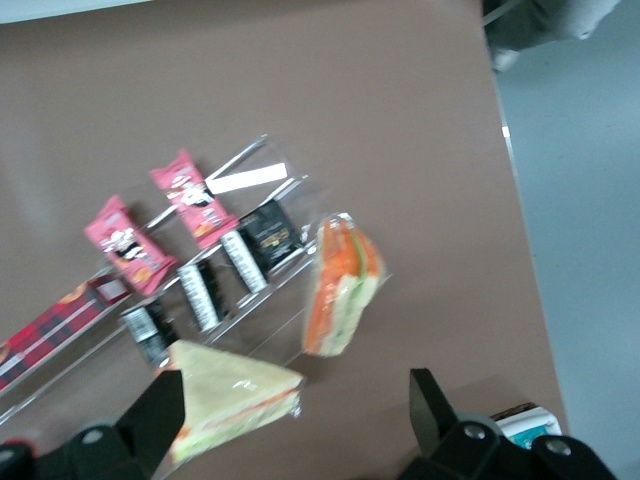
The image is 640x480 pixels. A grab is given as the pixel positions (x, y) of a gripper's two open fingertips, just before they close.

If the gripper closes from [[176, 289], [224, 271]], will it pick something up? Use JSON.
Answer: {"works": true}

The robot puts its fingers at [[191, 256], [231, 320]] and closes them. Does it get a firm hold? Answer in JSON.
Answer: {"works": false, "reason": "blocked"}

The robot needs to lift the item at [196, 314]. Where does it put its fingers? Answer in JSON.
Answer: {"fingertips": [[183, 301], [227, 283]]}

